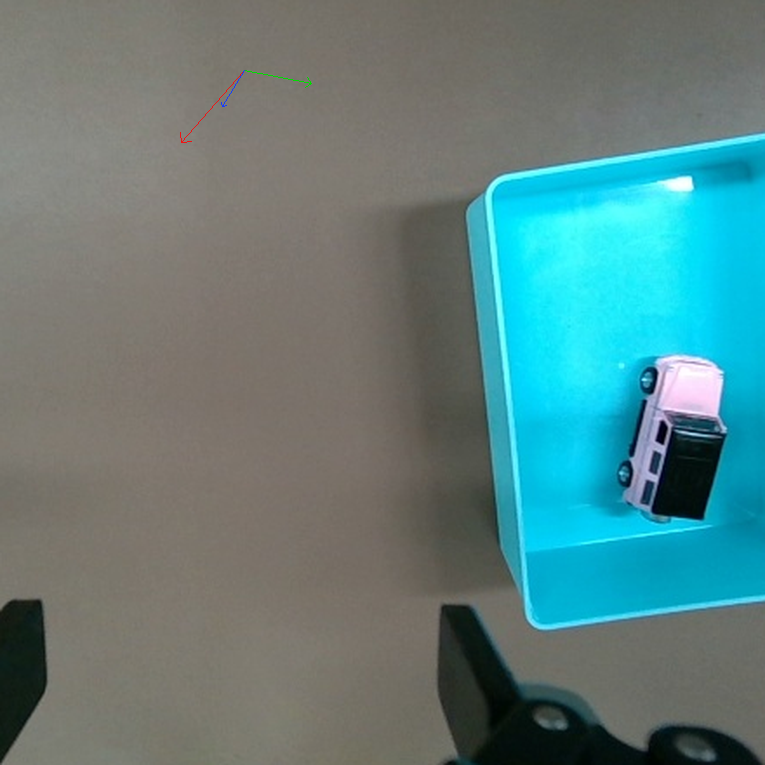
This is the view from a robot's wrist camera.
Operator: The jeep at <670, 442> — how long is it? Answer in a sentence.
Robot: It comes to about 13.0 centimeters.
